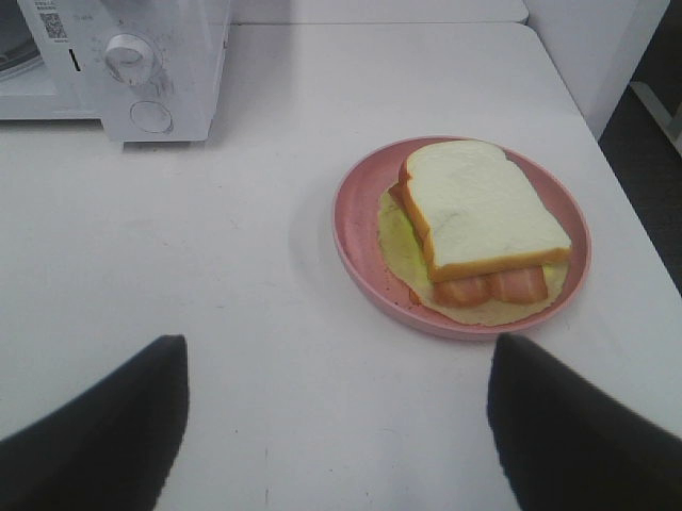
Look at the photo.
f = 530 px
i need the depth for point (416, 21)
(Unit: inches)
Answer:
Close to 27.4 inches.
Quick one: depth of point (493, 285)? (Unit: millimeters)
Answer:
The camera is 401 millimeters from point (493, 285).
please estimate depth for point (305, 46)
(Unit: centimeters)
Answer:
Point (305, 46) sits about 65.2 centimeters away.
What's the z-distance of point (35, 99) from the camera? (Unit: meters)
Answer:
Close to 0.465 meters.
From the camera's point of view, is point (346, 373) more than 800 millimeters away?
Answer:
no
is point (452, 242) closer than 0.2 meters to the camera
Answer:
no
